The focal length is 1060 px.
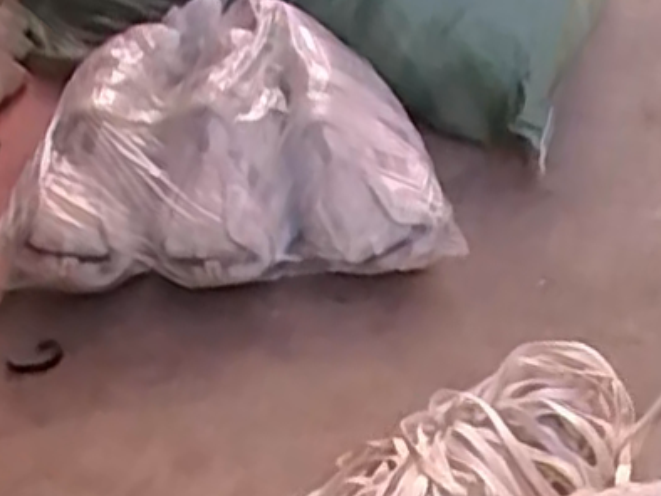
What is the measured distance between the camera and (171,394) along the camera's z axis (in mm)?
1056

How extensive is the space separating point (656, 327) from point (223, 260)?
1.577 feet

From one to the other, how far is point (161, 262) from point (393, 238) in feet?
0.863

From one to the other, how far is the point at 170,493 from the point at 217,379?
0.534 ft

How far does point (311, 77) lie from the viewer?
127.2cm

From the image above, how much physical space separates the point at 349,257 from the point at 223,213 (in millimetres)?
148

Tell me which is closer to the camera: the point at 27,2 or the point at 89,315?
the point at 89,315

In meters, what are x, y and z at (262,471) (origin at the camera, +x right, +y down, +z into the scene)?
(-0.062, 0.206, 0.976)

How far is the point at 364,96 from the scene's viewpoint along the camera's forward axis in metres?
1.276

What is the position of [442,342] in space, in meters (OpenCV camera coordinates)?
(0.120, 0.102, 1.132)

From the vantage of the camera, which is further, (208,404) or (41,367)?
(41,367)

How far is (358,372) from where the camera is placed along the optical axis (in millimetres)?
1111

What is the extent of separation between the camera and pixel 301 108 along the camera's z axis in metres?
1.254

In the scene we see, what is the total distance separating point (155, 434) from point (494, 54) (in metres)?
0.802

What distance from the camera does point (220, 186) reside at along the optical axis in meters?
1.183

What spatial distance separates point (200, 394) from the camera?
1.070 metres

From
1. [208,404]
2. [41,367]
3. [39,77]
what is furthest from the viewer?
[39,77]

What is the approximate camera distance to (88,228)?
1169 millimetres

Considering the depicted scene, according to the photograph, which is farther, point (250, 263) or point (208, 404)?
point (250, 263)

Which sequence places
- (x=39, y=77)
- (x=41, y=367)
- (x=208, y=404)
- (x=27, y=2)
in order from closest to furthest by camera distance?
1. (x=208, y=404)
2. (x=41, y=367)
3. (x=39, y=77)
4. (x=27, y=2)

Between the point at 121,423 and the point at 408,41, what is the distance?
2.605 feet

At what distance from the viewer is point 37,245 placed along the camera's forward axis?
3.838ft

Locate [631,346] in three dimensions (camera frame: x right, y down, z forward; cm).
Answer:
(33.3, 10.9, 115.2)
